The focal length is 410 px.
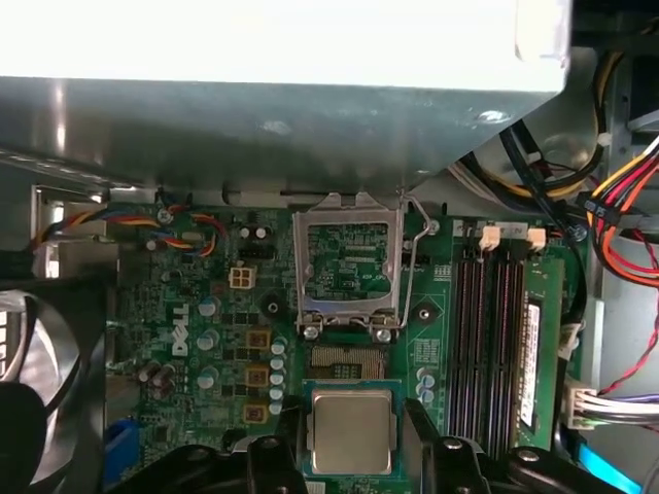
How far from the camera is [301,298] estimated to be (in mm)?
197

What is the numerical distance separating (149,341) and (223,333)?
0.125 ft

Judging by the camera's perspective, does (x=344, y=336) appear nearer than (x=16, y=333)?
No

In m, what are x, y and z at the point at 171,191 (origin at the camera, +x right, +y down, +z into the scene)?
(-0.082, -0.031, 0.209)

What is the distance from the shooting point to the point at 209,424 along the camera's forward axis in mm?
206

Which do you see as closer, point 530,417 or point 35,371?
point 35,371

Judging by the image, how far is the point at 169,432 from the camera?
0.21 meters

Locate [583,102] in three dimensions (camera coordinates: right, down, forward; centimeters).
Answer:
(13.1, -7.7, 20.8)

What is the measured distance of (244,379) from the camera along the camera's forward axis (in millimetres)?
205

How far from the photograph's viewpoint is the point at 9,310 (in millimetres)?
120

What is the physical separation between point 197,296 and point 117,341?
0.152ft

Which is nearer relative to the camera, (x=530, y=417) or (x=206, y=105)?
(x=206, y=105)

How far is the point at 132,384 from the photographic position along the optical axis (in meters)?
0.20

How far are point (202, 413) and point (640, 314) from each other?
0.23 metres

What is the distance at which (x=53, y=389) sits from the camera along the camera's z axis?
0.14m

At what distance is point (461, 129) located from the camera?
0.268 ft

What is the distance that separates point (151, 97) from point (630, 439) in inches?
10.49
